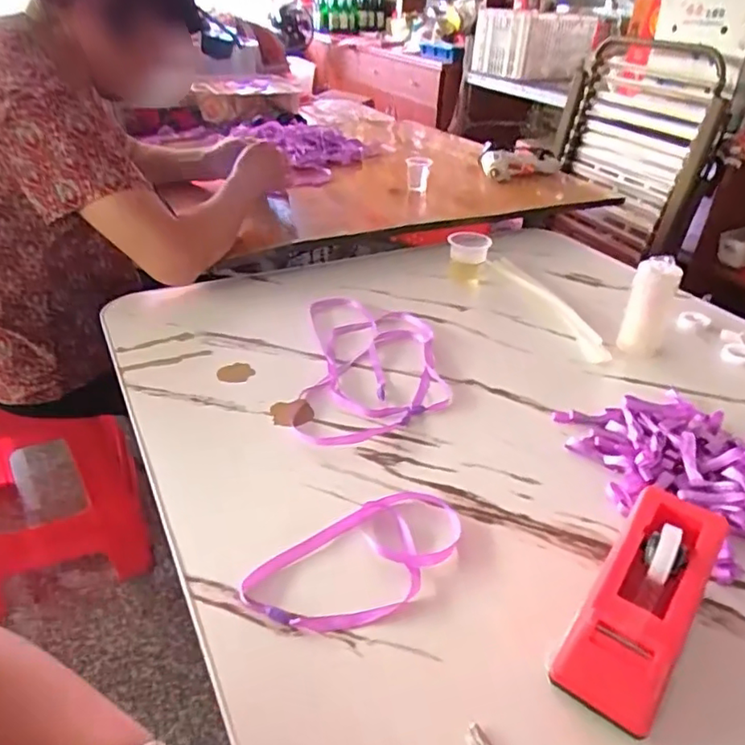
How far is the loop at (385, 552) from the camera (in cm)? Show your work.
Opposite edges: (272, 620), (456, 513)
Actual size ≈ 16.1 cm
Size in pixels = sqrt((456 - 272)^2 + (620 - 513)^2) = 213 px
Focal length ≈ 580 px
Depth = focal length * actual size / size in pixels = 580 * 16.1 / 213 = 43.8 cm
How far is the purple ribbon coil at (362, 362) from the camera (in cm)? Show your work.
Opposite edges: (298, 397), (452, 397)
Actual size ≈ 17.9 cm
Size in pixels = 452 - 298 = 154 px
Depth = focal length * actual size / size in pixels = 580 * 17.9 / 154 = 67.4 cm
